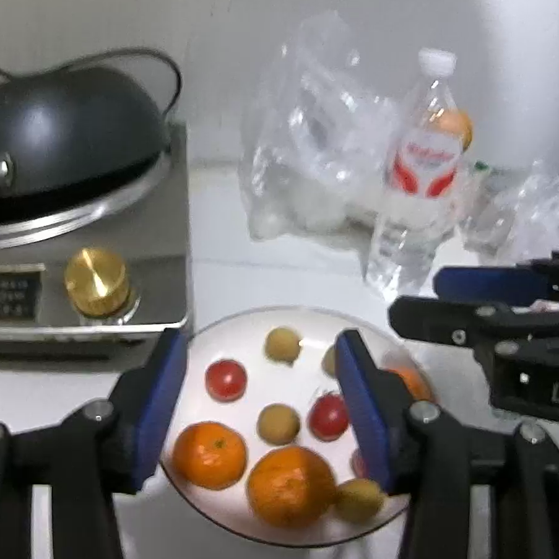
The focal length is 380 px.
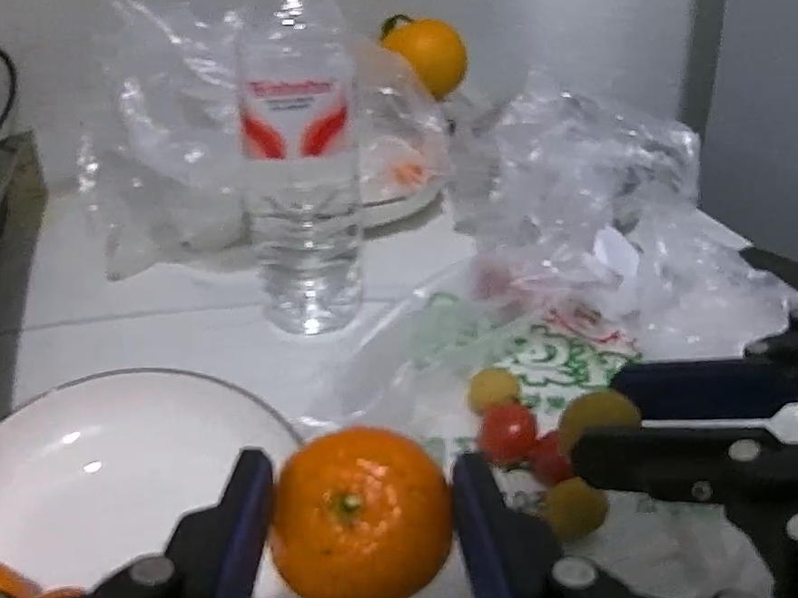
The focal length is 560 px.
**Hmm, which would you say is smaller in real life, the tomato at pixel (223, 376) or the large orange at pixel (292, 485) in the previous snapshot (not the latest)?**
tomato

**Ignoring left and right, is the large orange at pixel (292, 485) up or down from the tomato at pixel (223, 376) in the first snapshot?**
down

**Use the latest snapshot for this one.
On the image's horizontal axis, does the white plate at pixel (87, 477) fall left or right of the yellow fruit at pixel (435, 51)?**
left

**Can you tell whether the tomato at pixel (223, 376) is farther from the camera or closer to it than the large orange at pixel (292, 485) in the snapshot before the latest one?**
farther

